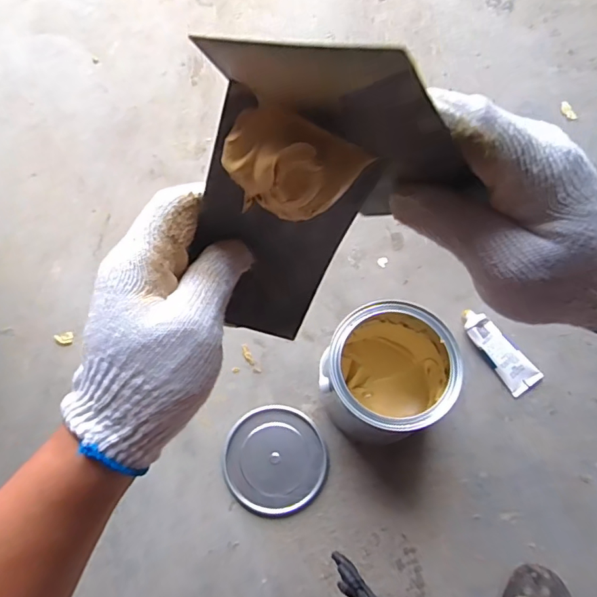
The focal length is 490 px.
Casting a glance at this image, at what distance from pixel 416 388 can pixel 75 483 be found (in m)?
0.562

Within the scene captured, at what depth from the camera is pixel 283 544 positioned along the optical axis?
0.634 meters

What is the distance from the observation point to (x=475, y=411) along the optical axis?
2.309 feet

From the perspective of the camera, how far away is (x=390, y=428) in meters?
0.551

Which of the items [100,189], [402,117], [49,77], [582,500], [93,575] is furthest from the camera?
[49,77]

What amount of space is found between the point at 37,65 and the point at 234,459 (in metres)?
0.850

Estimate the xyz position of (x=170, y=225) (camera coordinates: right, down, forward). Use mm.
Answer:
(-61, -35, 233)

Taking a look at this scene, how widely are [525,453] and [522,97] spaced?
631mm

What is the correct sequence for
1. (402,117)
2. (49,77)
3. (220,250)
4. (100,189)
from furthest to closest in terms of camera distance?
1. (49,77)
2. (100,189)
3. (220,250)
4. (402,117)

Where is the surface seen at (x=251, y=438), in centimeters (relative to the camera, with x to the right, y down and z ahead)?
(-6.7, 19.9, 68.4)

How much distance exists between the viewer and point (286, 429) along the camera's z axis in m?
0.691

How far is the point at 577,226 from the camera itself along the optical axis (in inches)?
8.05

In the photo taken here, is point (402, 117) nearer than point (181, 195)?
Yes

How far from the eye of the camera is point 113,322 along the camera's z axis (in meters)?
0.216

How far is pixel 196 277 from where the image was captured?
242 millimetres

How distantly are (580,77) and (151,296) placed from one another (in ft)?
3.346

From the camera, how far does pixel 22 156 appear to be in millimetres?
876

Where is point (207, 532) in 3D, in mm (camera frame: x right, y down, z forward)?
(-122, 312, 635)

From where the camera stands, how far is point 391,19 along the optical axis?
0.989 m

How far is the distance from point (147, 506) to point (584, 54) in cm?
110.2

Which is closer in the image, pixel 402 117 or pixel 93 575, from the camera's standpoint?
pixel 402 117

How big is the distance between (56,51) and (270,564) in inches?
40.23

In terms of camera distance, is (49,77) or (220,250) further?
(49,77)
